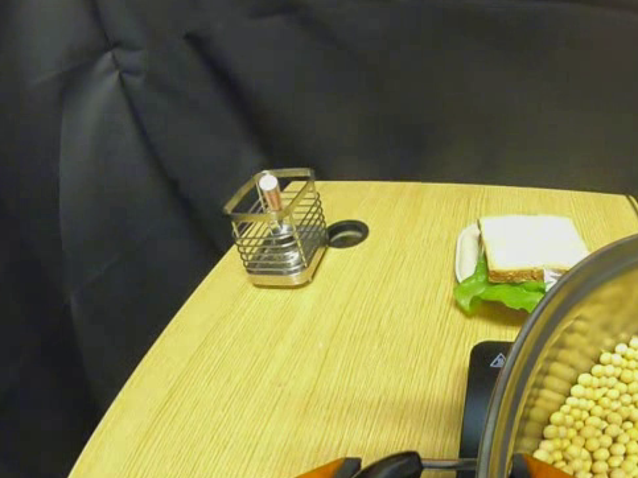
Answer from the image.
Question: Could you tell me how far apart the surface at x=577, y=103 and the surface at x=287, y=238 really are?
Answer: 15.4 inches.

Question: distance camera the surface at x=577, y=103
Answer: 16.5 inches.

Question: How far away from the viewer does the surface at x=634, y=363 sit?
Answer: 6.2 inches.

